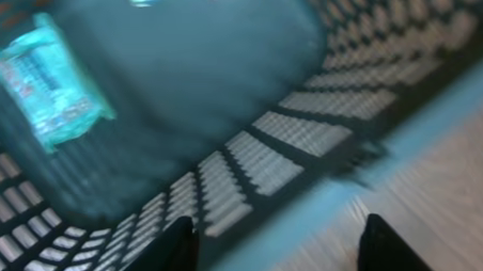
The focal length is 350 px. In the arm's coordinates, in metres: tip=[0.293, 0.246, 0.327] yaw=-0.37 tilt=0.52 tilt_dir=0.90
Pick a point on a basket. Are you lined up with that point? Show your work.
Basket: pixel (283, 85)
Where the gripper would land: (214, 155)
Gap right in the picture ≈ 0.079 m
Gap up in the picture ≈ 0.077 m
Picture right, in the arm's axes = (cos(yaw), sin(yaw)) = (cos(-0.37), sin(-0.37)) = (0.932, -0.362)
Picture up, in the arm's axes = (-sin(yaw), cos(yaw)) = (0.362, 0.932)
Move = gap right × picture right + gap up × picture up = 0.079 × (0.932, -0.362) + 0.077 × (0.362, 0.932) = (0.102, 0.043) m
Target = tip + move = (0.293, 0.246) + (0.102, 0.043) = (0.395, 0.289) m
Length of the move = √(0.102² + 0.043²) = 0.111 m
Lined up (within 0.02 m)? 0.111 ≥ 0.02, so no
